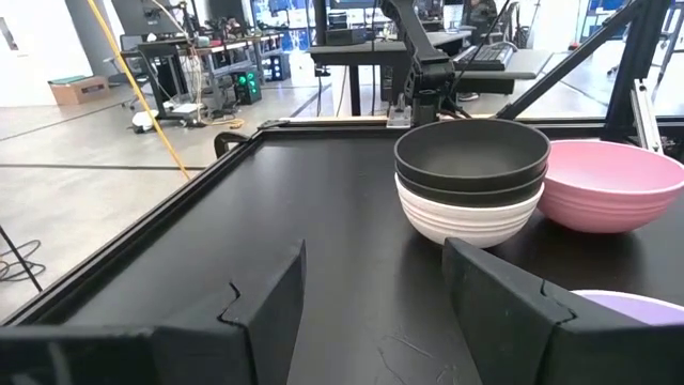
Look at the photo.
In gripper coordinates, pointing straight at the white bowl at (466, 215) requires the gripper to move down.
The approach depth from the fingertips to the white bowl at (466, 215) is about 183 millimetres.
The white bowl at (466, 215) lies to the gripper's right.
